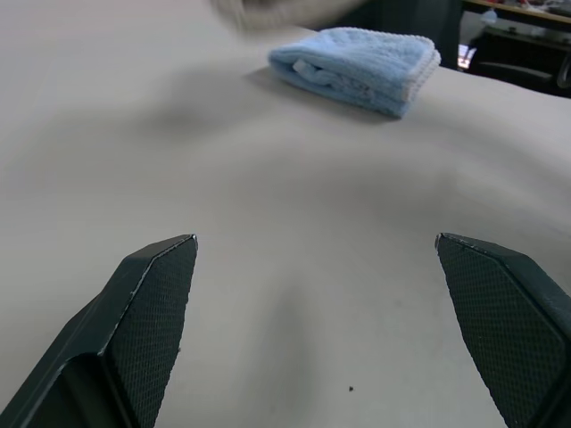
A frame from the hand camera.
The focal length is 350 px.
- Point to the blue towel.
- x=357, y=65
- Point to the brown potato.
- Can't see any brown potato.
- How far away does point x=288, y=58 sit from the point where this was shot?
- About 37.4cm.
